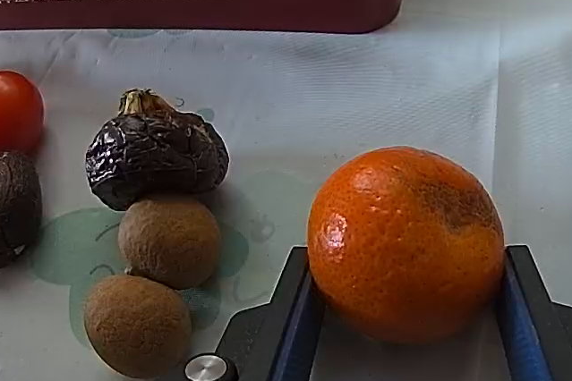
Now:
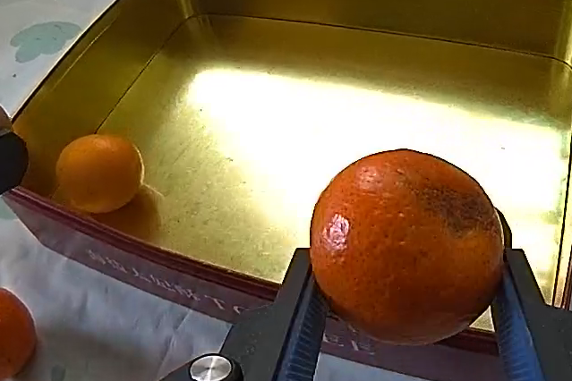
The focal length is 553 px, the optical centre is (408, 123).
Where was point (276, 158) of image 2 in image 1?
out of view
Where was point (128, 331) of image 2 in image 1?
[24, 62]
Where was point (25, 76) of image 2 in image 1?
out of view
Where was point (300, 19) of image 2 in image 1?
out of view
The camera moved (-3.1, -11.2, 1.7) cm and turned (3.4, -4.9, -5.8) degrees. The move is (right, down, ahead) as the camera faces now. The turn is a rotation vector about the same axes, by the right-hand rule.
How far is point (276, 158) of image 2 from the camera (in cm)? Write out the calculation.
In image 1: out of view, so can't triangulate
Depth ~ 24.7 cm
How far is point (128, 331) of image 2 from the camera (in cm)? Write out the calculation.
In image 1: (24, 62)
Lens distortion: too large to triangulate
Depth ~ 18.8 cm
